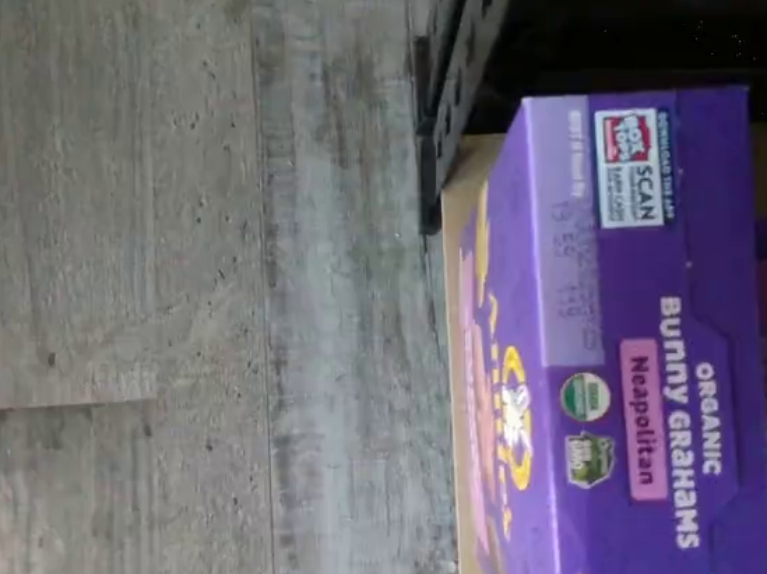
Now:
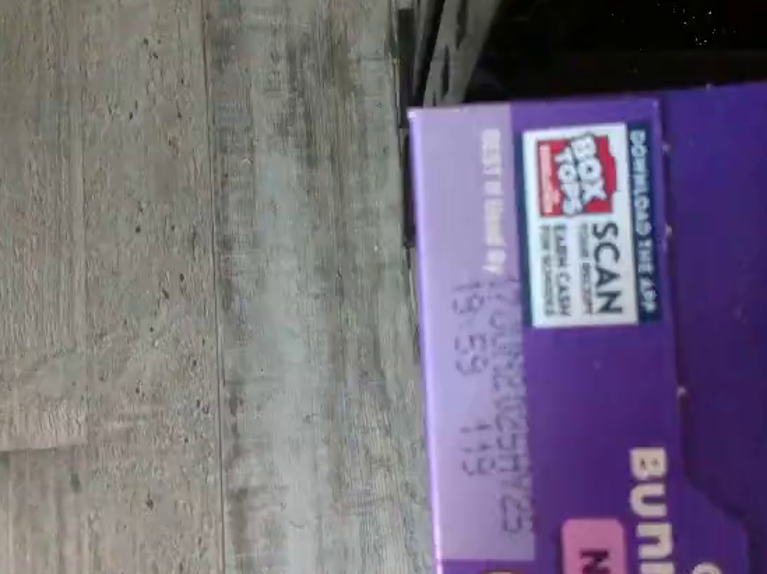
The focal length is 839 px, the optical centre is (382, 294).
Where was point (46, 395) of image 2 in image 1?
[123, 358]
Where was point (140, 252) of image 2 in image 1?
[200, 238]
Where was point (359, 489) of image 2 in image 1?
[384, 437]
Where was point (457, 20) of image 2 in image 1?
[467, 46]
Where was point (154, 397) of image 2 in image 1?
[212, 359]
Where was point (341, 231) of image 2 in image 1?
[368, 221]
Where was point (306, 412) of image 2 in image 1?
[339, 372]
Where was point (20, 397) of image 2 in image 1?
[101, 359]
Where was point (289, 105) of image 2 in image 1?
[324, 116]
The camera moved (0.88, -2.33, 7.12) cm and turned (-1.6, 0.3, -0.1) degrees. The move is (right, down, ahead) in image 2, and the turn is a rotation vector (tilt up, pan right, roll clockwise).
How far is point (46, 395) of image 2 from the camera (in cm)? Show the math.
Same point in image 1: (123, 358)
Lens distortion: small
With the camera's turn undone = (123, 358) rotated by (1.6, -0.3, 0.1) degrees = (119, 334)
Disparity in x = 119 - 46 = 73 px
Pixels from centre = 119 - 382 = -263 px
Depth = (focal length × move right - pixels from centre × move ahead) / disparity = (839 × 0.88 - (-263) × 7.12) / 73 = (738.32 - (-1872.56)) / 73 = 2610.88 / 73 = 35.8 cm
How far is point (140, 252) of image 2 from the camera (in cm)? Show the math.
Same point in image 1: (200, 238)
Lens distortion: small
With the camera's turn undone = (200, 238) rotated by (1.6, -0.3, 0.1) degrees = (195, 214)
Disparity in x = 195 - 140 = 55 px
Pixels from centre = 195 - 382 = -187 px
Depth = (focal length × move right - pixels from centre × move ahead) / disparity = (839 × 0.88 - (-187) × 7.12) / 55 = (738.32 - (-1331.44)) / 55 = 2069.76 / 55 = 37.6 cm
